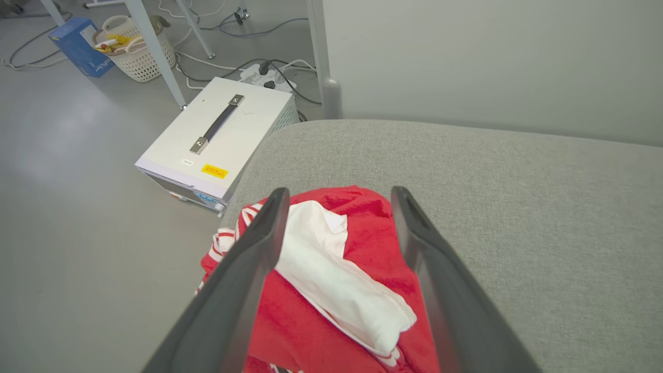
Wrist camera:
**Find the distance between the white case at pixel column 217, row 140 and the camera. Reply in plain English.**
It's roughly 59.3 cm from the lens.

**Find the distance between the spot at pixel column 102, row 145 and the camera. Reply in plain English.**
It's roughly 86.6 cm from the lens.

**Find the distance between the spot at pixel column 122, row 85 and the camera. Reply in plain English.**
It's roughly 103.7 cm from the lens.

**Find the distance between the white sleeve at pixel column 332, row 274 and the camera. Reply in plain English.**
It's roughly 16.3 cm from the lens.

**Find the distance between the blue box at pixel column 80, row 47 and the camera. Reply in plain English.**
It's roughly 96.9 cm from the lens.

